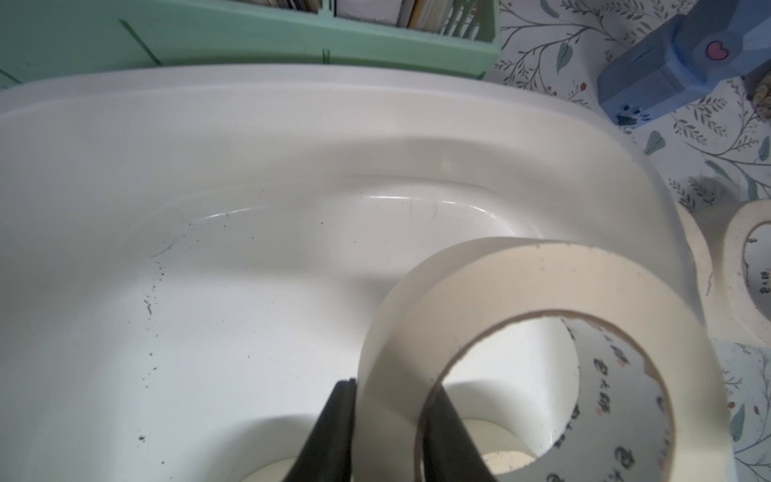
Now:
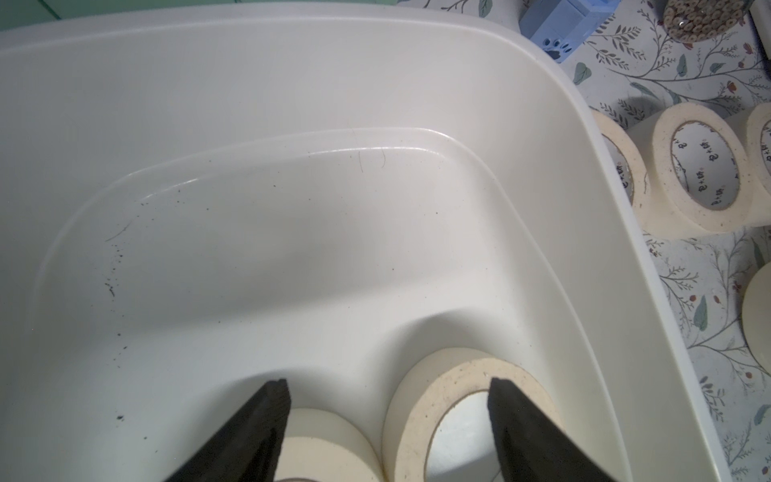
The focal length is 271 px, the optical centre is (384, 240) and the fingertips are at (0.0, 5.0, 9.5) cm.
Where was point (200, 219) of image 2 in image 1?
[245, 249]
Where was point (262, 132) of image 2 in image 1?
[321, 172]
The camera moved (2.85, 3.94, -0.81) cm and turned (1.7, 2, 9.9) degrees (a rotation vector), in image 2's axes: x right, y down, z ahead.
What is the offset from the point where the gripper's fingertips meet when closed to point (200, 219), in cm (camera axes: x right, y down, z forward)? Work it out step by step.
In image 1: (245, 249)
Lens distortion: small
With the camera's turn undone = (245, 249) rotated by (-1.7, -2, -9.9) degrees = (237, 282)
Parallax in y = 282 - 219 = 63 px
Pixels from centre = 282 - 240 = 42 px
Depth = (focal length * move down - pixels from centre * move ahead) / parallax = (271 * 3.94 - 42 * (-0.81)) / 63 = (1067.74 - (-34.02)) / 63 = 1101.76 / 63 = 17.5 cm
Right of the camera = (x - centre x) * depth / focal length = (200 - 384) * 17.5 / 271 = -11.9 cm
Down from the camera = (y - centre y) * depth / focal length = (219 - 240) * 17.5 / 271 = -1.4 cm
From the fingertips = (right, down, depth) - fingertips = (-11.9, -1.4, 17.5) - (0.0, 5.0, 9.5) = (-11.9, -6.4, 8.0) cm
Is that point where the fingertips would close? no
